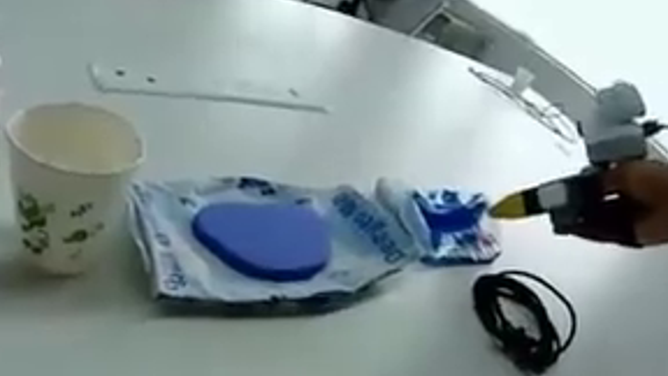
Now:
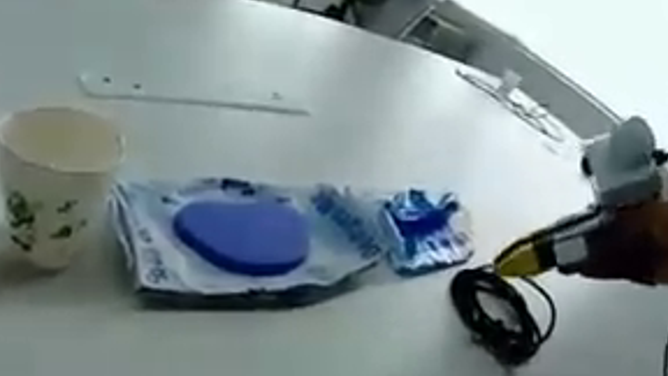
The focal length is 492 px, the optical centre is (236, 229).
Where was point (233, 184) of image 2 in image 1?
[252, 184]
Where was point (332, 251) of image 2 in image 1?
[355, 255]
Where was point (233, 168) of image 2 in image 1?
[251, 167]
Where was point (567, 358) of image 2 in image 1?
[583, 363]
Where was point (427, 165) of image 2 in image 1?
[444, 165]
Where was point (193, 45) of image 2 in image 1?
[208, 38]
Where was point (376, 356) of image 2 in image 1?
[400, 366]
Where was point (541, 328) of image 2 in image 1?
[561, 336]
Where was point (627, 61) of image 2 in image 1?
[639, 62]
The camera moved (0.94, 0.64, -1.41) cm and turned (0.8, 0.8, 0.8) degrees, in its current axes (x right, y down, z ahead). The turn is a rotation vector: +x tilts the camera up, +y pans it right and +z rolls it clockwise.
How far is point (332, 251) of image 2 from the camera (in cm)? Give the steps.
In image 1: (355, 255)
Lens distortion: small
Corrected for the turn = (355, 255) rotated by (-0.8, -0.8, -0.8) degrees = (348, 260)
Disparity in x = 348 - 332 = 16 px
Pixels from centre = 348 - 236 = 112 px
Depth = (focal length × move right - pixels from centre × move ahead) / disparity = (492 × 0.94 - 112 × (-1.41)) / 16 = (462.48 - (-157.92)) / 16 = 620.4 / 16 = 38.8 cm
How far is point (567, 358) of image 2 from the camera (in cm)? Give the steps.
In image 1: (583, 363)
Lens distortion: too large to triangulate
Estimated depth ≈ 39.1 cm
